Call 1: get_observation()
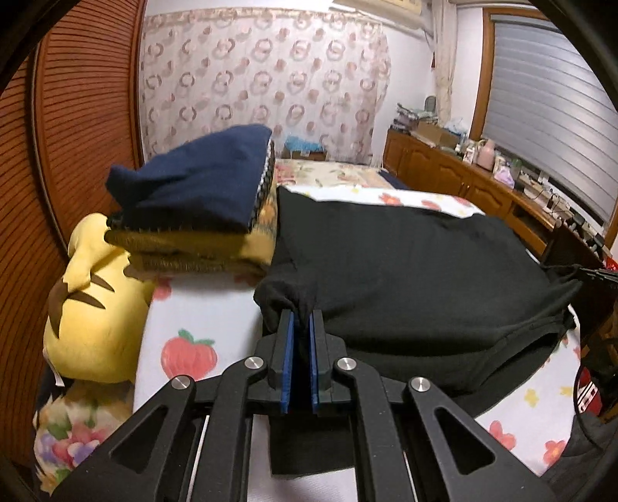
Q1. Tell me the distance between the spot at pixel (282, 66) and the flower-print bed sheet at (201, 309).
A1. About 2062 mm, straight-line.

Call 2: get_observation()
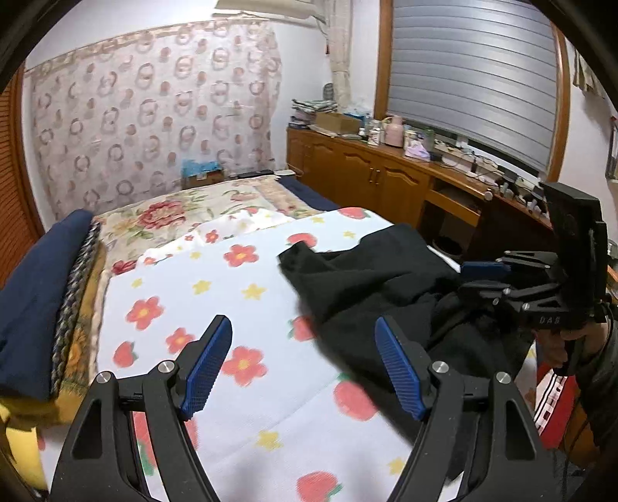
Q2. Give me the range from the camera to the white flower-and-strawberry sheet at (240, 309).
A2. It's about 262 mm away.

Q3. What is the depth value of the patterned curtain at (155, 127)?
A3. About 1360 mm from the camera.

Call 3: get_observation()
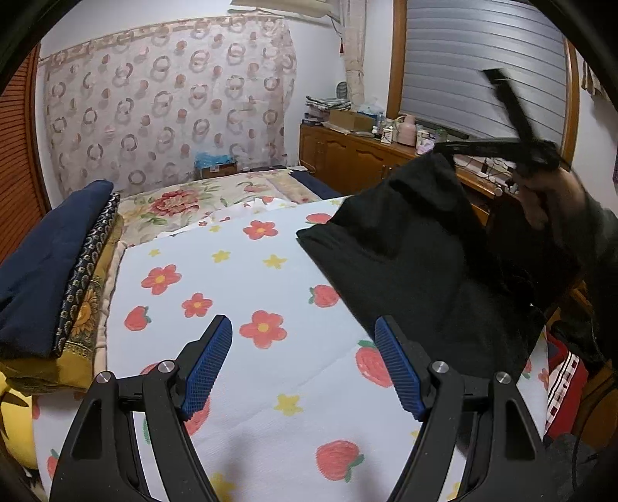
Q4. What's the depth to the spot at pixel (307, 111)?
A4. Depth: 1933 mm.

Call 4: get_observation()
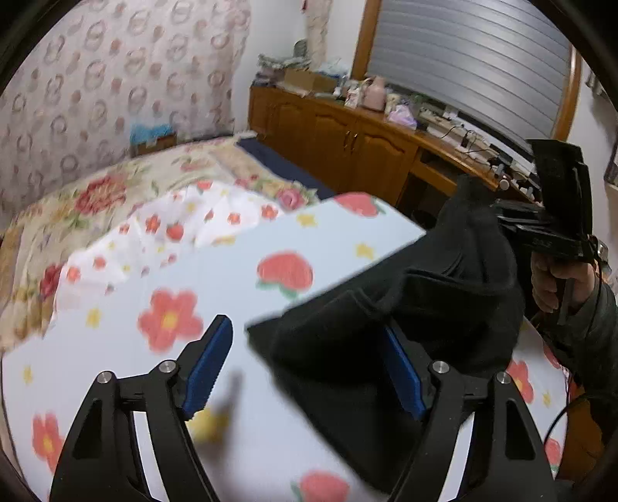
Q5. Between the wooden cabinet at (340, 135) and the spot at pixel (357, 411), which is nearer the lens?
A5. That would be the spot at pixel (357, 411).

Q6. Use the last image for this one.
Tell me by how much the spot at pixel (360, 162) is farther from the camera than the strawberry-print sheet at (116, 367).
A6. 1084 mm behind.

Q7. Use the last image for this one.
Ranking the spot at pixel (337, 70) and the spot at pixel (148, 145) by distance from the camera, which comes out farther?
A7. The spot at pixel (337, 70) is more distant.

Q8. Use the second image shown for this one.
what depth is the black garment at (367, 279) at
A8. 253 mm or so.

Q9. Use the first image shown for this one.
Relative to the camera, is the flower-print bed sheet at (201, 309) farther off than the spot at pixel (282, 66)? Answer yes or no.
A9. no

